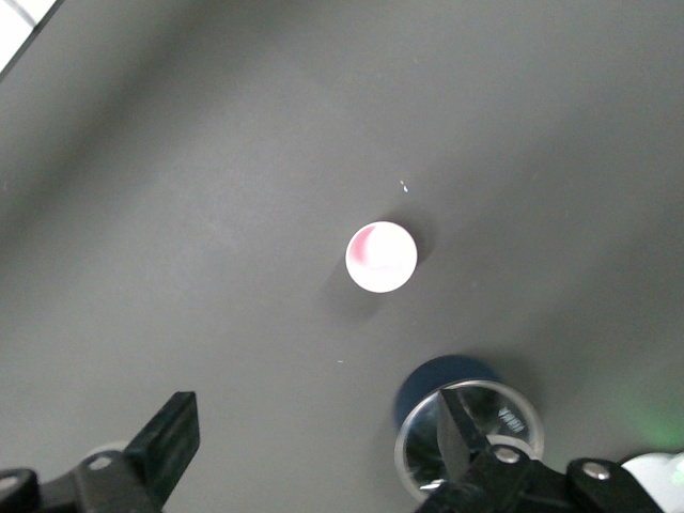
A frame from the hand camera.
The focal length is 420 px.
Can you tell how far pixel 403,273 is from the camera (inches)? Digits only.
19.3
the depth at the cup at 381,257 (inches)? Digits only.
19.9
Which sits in front relative to the camera, pixel 137,452 or pixel 326,323?
pixel 137,452
The pan at 493,403 is how far from the camera (inches)? Digits only.
18.7
Pixel 168,465 — depth (inches)? Digits only.
4.9
What distance is pixel 52,242 from the camera at (inches)? Digits only.
20.2
Pixel 487,99 is how far from the camera (inches)? Digits only.
19.7
